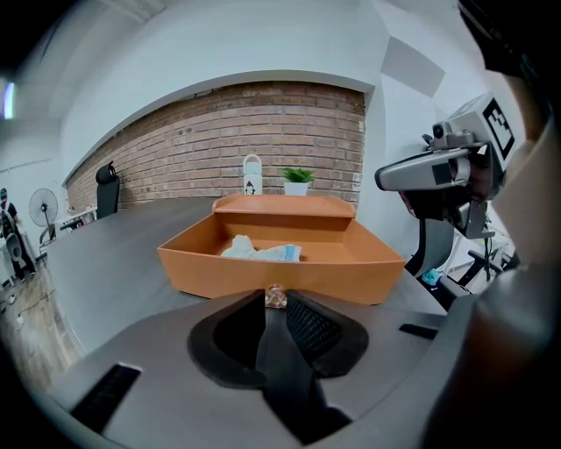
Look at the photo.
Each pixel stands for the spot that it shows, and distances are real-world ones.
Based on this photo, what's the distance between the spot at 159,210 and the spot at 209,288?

623 millimetres

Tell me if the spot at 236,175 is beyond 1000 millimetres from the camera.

no

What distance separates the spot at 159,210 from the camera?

487 millimetres

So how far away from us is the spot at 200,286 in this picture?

125 millimetres

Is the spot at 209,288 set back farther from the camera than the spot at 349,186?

no

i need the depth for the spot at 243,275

116 millimetres

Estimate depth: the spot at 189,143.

677 millimetres

